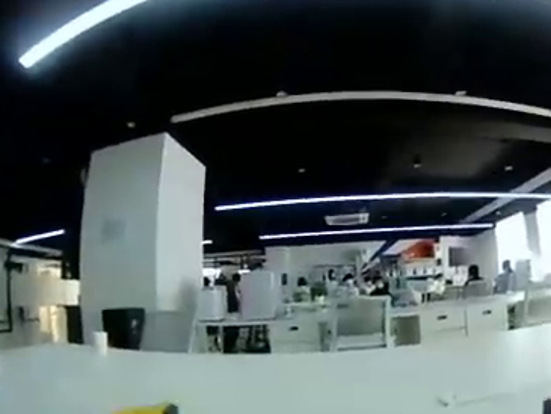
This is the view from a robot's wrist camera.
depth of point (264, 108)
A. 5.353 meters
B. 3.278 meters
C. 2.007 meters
B
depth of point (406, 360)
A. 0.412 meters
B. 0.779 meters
B
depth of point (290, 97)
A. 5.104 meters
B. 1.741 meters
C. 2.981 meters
C
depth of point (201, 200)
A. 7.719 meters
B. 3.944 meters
B
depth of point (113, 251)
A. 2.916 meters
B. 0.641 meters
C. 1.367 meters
A
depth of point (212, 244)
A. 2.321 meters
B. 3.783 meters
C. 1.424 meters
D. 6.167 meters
D
